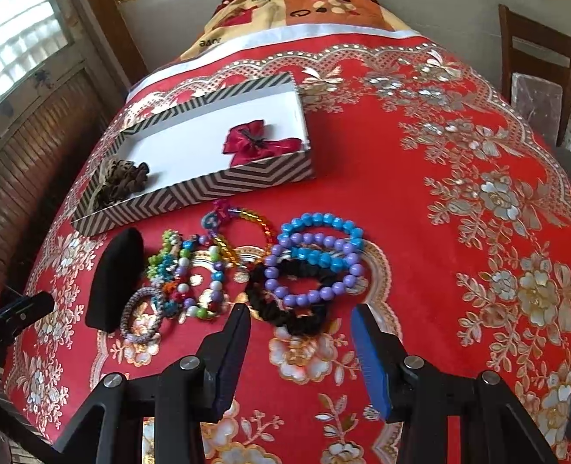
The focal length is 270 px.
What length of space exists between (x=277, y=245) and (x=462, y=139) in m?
0.252

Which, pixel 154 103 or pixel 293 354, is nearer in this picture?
pixel 293 354

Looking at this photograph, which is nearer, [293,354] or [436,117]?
[293,354]

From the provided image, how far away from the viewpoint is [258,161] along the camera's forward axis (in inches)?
9.33

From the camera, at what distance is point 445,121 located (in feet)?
0.917

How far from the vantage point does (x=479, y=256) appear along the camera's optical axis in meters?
0.175

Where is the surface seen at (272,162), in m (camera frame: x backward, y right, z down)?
(-0.239, -0.012, -0.063)

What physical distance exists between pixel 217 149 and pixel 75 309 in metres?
0.275

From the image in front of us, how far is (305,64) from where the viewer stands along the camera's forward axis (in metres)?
0.423

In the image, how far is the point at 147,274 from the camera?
242 mm

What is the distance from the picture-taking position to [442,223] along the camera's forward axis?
7.88 inches

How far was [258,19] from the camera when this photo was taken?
47.2 centimetres

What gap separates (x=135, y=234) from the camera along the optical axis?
0.786 feet

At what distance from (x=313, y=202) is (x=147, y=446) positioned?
0.859 feet

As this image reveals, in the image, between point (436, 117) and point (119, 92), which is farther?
point (119, 92)

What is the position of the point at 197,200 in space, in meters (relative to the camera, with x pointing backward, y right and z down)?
(-0.271, -0.093, -0.033)

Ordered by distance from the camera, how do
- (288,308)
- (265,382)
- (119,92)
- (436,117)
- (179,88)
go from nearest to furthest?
(265,382) → (288,308) → (436,117) → (179,88) → (119,92)

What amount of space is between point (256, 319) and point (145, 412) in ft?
0.443

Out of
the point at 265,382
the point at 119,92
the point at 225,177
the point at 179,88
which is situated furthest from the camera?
the point at 119,92

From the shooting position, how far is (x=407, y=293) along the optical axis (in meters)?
0.176

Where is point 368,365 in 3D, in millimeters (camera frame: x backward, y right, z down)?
(-84, 29, 47)

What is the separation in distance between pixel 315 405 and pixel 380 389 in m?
0.103

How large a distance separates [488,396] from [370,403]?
10.8 centimetres
